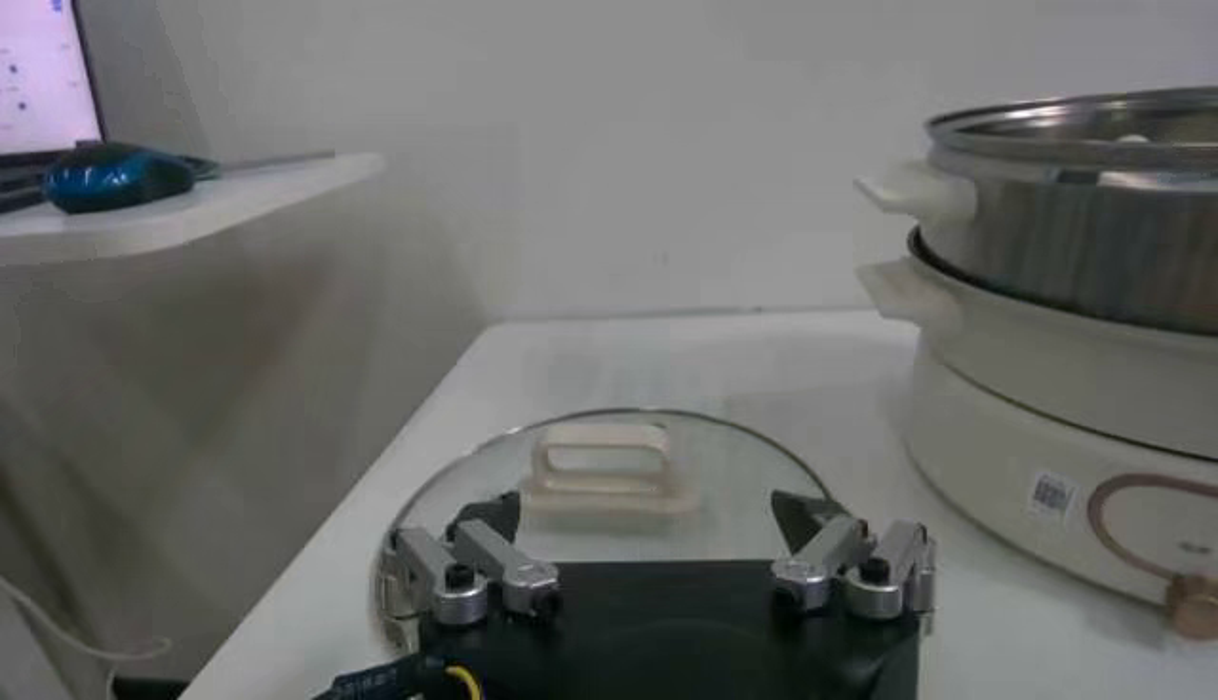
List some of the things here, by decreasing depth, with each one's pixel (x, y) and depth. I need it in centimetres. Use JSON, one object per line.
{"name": "glass pot lid", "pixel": [1159, 130], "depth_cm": 41.7}
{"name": "glass pot lid", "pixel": [606, 484], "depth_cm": 37.5}
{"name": "blue computer mouse", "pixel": [107, 175], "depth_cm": 37.5}
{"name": "white electric cooking pot", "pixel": [1121, 516], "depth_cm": 28.5}
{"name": "white electric cooking pot", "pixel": [1129, 383], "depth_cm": 26.7}
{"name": "stainless steel steamer pot", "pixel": [1095, 206], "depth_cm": 25.6}

